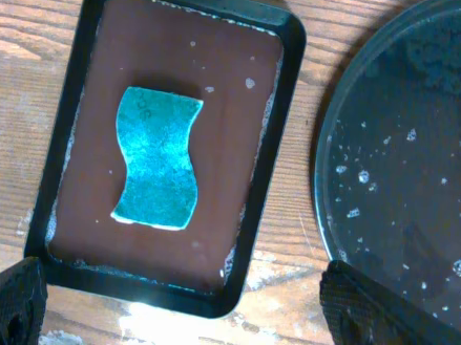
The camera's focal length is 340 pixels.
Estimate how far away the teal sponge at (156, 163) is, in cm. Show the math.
True size ≈ 11.6 cm
Edges: (153, 227), (160, 92)
Size in pixels = √((160 - 153)² + (227 - 92)²) = 135 px
Distance from the camera = focal length · true size / size in pixels = 340 · 11.6 / 135 = 29.2 cm
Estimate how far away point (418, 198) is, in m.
0.334
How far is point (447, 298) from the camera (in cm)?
34.0
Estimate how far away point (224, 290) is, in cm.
32.2
